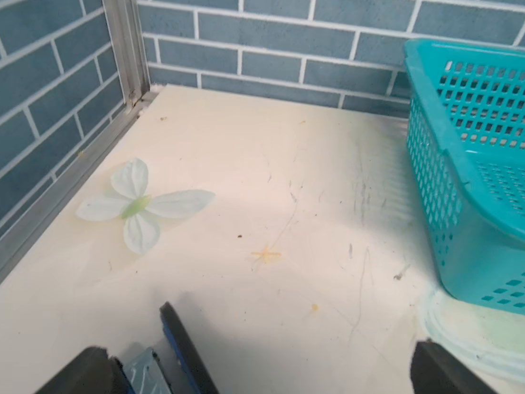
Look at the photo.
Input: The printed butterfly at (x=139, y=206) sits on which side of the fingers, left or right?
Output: left
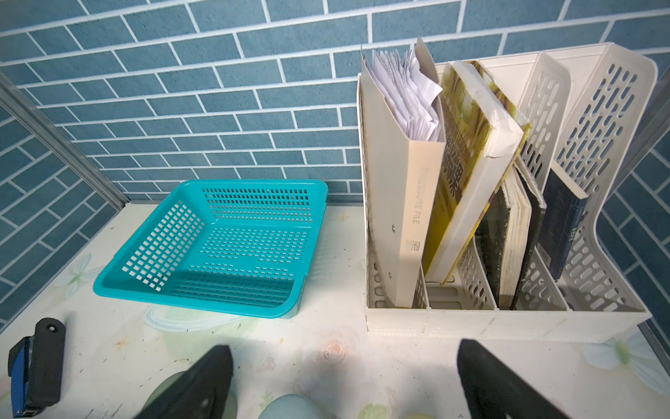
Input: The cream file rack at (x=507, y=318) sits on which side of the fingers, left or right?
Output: right
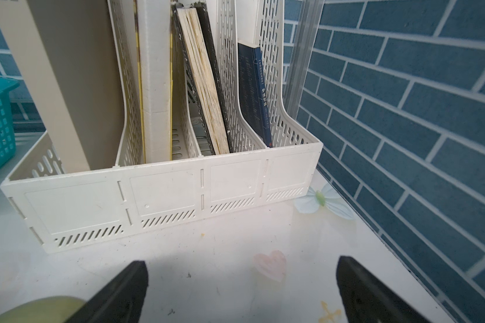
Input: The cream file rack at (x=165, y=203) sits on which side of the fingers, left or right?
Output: left
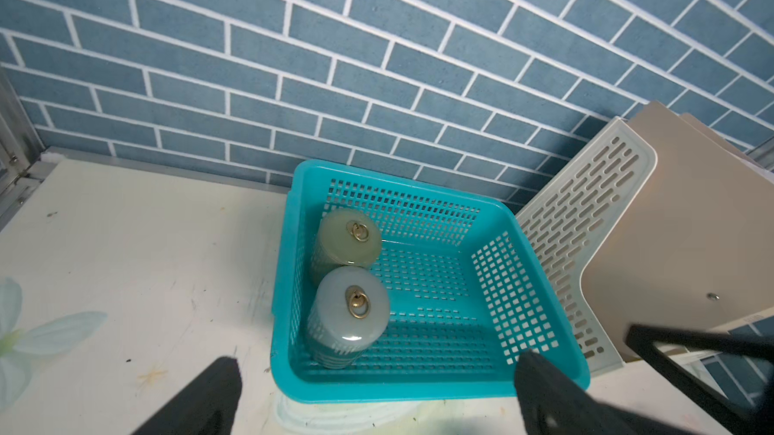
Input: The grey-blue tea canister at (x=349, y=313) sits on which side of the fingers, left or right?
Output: left
